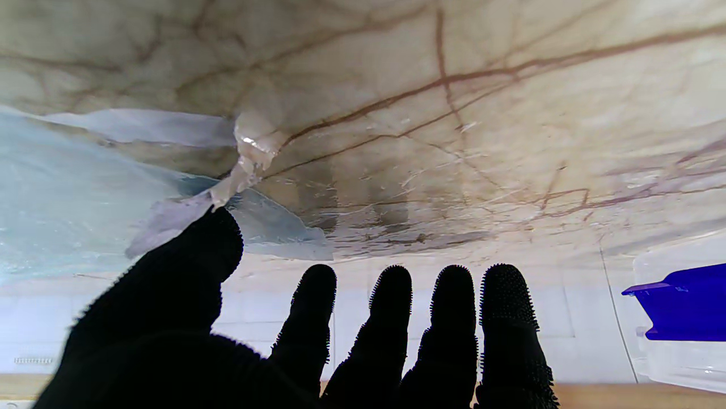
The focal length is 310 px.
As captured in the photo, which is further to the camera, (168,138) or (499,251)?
(499,251)

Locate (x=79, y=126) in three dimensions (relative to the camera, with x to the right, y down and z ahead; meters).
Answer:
(-0.059, -0.019, 0.065)

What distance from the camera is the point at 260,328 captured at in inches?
17.84

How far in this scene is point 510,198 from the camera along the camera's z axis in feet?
0.346

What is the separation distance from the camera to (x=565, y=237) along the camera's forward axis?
0.503 feet

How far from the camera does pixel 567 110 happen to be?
0.202ft

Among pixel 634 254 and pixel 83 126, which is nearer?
pixel 83 126

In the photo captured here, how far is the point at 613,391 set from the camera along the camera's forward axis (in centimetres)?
34.3

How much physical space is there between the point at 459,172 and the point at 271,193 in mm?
57

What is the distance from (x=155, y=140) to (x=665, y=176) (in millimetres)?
139

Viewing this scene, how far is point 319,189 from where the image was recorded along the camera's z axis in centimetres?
9.6

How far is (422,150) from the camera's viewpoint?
0.076 metres

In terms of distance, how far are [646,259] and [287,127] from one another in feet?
0.748

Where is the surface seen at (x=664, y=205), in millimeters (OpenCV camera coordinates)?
(114, -3, 112)

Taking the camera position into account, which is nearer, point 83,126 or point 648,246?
point 83,126

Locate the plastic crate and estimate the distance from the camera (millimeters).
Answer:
(683,318), 147 millimeters

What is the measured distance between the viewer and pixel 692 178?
0.090 m

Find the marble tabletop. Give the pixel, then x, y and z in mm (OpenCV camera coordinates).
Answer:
(454, 113), at (20, -20, 62)
